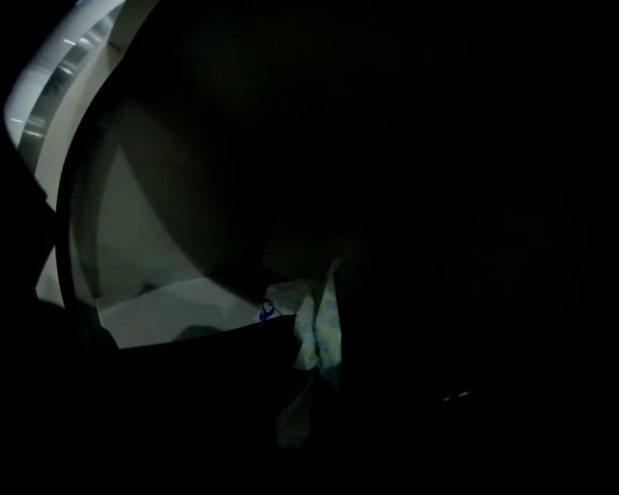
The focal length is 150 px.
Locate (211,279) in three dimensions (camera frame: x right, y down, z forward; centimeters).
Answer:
(-16.3, 5.6, 21.6)

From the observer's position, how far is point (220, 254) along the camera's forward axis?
0.765 feet

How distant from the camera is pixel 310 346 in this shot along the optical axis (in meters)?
0.09

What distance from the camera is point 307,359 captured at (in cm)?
8.6

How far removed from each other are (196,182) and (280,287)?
0.541 feet

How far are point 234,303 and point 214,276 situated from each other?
0.259 feet

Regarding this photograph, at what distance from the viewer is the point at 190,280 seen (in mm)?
183

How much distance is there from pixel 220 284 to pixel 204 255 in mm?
54

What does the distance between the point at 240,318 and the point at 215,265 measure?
11.6 cm

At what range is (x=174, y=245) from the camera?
0.15 m

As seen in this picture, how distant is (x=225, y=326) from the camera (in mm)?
143

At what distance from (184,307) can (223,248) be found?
0.404ft

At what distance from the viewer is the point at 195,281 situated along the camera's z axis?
191 millimetres

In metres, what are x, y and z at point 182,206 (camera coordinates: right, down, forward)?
(-0.152, -0.049, 0.141)

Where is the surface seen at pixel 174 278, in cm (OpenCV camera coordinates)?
(-18.5, 4.5, 15.8)

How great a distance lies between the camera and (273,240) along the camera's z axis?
37.1cm

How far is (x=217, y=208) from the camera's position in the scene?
7.65 inches
